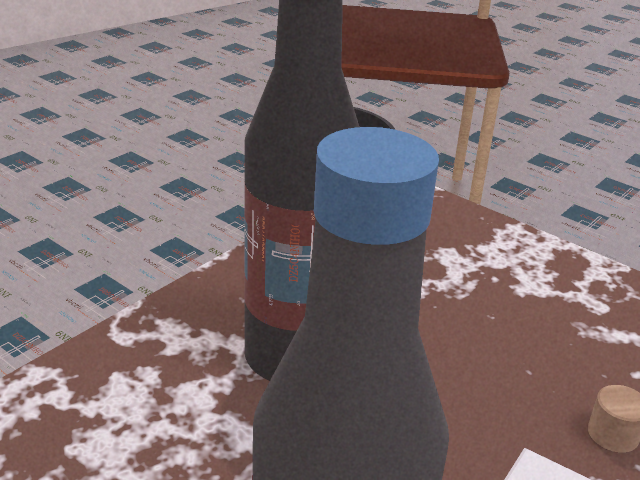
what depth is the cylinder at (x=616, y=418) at Approximately 16.7 inches
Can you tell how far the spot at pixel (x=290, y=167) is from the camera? Approximately 15.4 inches
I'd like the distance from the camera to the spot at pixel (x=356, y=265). Approximately 8.1 inches
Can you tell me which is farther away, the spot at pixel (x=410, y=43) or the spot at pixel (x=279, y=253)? The spot at pixel (x=410, y=43)
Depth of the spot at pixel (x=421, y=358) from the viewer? Approximately 9.1 inches
